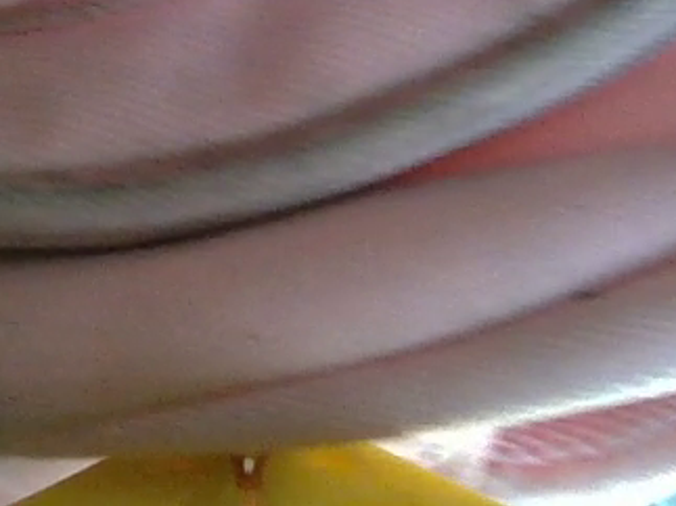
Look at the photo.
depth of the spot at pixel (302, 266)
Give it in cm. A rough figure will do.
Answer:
Roughly 7cm from the viewpoint.
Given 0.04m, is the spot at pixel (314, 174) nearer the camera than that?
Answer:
Nope.
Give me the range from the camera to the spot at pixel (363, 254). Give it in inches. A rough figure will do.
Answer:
Roughly 3in from the viewpoint.
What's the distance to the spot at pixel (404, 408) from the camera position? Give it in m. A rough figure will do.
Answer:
That's 0.07m.
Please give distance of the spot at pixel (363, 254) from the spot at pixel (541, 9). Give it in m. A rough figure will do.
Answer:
approx 0.03m
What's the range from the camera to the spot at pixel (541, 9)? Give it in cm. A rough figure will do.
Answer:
The depth is 7cm.
